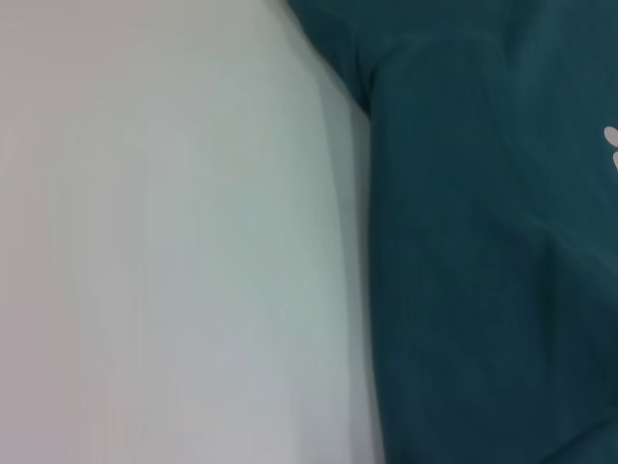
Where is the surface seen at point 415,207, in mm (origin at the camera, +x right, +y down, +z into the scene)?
(47, -12, 244)

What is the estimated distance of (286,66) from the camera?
0.28 m

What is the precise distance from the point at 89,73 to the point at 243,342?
126 millimetres

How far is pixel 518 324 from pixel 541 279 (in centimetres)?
2.4

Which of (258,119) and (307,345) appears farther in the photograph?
(258,119)

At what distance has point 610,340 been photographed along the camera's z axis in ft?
0.78

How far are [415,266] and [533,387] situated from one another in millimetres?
64

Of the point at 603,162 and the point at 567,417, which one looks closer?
the point at 567,417

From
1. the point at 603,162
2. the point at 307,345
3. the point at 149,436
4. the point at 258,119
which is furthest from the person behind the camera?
the point at 603,162

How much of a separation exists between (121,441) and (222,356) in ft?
0.14

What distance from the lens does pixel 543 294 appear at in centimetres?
24.4

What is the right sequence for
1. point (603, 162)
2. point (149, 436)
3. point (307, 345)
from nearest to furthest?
1. point (149, 436)
2. point (307, 345)
3. point (603, 162)

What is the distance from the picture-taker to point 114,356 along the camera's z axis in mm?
194

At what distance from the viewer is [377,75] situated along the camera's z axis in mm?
268

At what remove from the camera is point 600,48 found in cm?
35.4

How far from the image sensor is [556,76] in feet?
1.08

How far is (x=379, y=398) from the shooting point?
0.21 metres

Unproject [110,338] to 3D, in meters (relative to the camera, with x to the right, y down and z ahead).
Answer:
(-0.064, 0.034, 0.196)

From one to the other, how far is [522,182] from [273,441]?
0.526 feet

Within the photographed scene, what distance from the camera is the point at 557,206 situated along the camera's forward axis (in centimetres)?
27.3

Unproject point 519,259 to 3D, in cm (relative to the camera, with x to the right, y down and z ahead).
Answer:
(9.1, 1.0, 25.0)

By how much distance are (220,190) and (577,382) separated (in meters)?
0.16

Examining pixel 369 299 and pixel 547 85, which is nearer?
pixel 369 299
